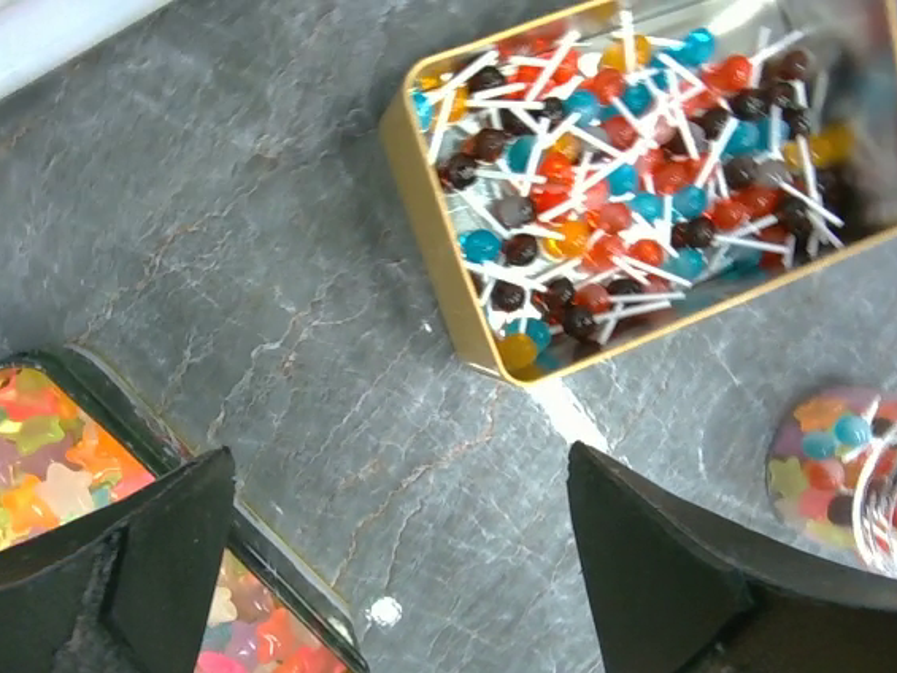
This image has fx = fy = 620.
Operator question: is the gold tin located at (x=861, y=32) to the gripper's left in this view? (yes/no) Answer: No
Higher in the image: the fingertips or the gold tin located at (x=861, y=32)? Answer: In the image, the gold tin located at (x=861, y=32) appears higher than the fingertips.
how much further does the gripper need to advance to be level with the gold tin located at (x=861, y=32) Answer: Roughly 180 millimetres ahead of the tips.
